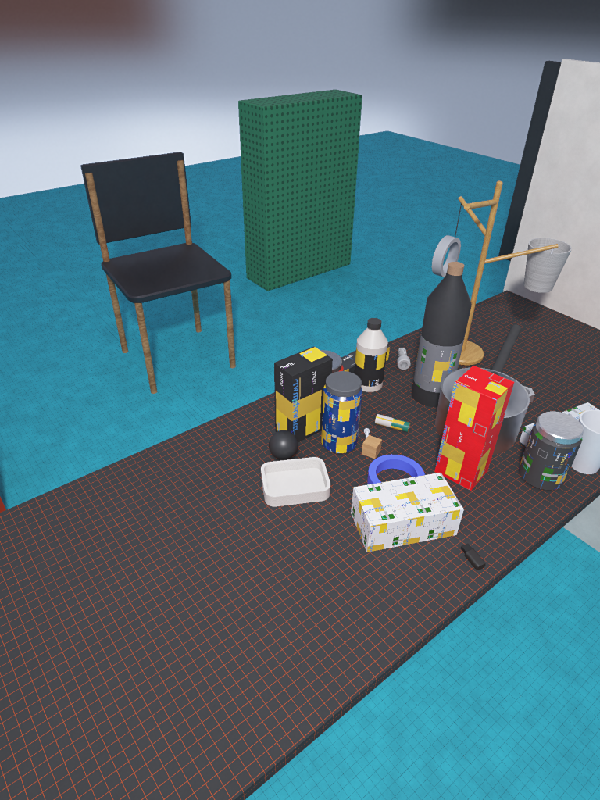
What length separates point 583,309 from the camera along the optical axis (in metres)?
1.518

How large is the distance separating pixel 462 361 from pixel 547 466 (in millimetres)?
418

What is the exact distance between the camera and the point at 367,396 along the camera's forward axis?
1.248 meters

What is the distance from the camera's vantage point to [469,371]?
0.959 metres

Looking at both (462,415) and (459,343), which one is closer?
(462,415)

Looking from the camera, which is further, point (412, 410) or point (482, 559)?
point (412, 410)

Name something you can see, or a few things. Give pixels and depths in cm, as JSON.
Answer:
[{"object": "battery", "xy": [392, 423], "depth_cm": 114.8}, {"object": "cup", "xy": [544, 264], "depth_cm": 123.3}]

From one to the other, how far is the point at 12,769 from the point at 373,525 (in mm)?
556

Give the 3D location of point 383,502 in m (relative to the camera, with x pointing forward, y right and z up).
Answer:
(0.909, 0.135, -0.167)

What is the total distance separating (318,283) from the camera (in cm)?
329.7

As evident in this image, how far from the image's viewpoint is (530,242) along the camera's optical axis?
1262mm

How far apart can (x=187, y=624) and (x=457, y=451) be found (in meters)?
0.537

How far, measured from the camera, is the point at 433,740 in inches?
52.18

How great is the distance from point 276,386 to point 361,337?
249 millimetres

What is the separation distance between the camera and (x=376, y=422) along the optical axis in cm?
116.1

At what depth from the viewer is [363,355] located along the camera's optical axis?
1212 millimetres

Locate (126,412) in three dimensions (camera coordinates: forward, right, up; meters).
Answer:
(2.298, -0.715, -0.053)

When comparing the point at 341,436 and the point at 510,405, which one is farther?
the point at 510,405
